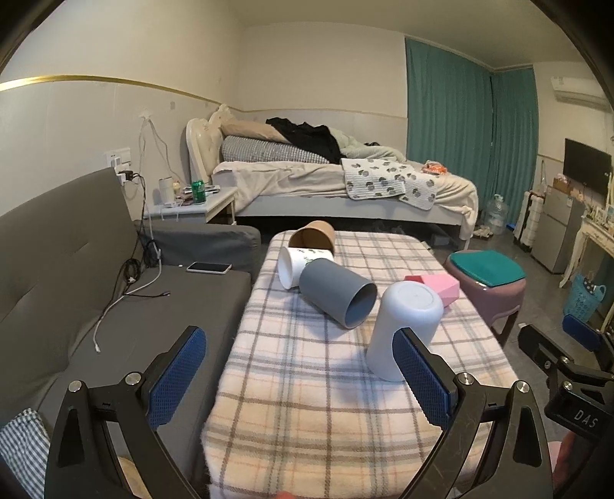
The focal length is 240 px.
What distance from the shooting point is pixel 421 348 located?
8.2 centimetres

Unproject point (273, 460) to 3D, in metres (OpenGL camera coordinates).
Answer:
(-0.022, -0.179, -0.158)

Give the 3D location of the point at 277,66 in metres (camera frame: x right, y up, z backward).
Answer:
(-0.256, 2.433, -2.163)

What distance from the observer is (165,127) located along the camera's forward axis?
1.069 meters

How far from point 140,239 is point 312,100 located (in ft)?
8.537

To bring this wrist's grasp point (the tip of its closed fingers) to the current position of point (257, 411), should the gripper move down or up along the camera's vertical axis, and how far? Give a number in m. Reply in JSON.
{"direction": "down", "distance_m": 0.118}

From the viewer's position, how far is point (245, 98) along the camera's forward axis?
7.811ft

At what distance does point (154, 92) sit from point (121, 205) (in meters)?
0.751

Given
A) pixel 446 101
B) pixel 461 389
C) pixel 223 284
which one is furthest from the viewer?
pixel 446 101

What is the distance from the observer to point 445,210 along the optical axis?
1.450 m

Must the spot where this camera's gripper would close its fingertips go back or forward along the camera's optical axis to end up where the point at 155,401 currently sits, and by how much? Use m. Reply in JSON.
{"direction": "back", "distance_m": 0.073}

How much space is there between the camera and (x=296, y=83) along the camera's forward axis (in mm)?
2287

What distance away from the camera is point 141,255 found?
81.1 cm

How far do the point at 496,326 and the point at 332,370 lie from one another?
92.3 centimetres

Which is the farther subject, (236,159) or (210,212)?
(236,159)

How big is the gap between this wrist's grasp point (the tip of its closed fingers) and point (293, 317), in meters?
0.215

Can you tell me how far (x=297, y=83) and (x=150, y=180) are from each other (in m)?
2.297

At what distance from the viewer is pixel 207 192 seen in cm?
123.1

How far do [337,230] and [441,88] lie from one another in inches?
107.18

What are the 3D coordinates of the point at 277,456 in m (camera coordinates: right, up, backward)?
(-0.019, -0.177, -0.162)

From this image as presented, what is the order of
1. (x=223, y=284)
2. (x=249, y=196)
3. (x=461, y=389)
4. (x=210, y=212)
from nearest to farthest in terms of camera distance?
(x=461, y=389) → (x=223, y=284) → (x=210, y=212) → (x=249, y=196)

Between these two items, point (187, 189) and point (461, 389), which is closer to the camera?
point (461, 389)

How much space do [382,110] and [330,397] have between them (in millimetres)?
3174

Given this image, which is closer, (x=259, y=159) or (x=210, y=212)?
(x=210, y=212)

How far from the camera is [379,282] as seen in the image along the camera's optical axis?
42.1cm

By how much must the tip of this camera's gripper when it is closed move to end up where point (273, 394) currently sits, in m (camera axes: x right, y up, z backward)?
(-0.027, -0.107, -0.095)

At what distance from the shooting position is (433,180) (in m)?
1.392
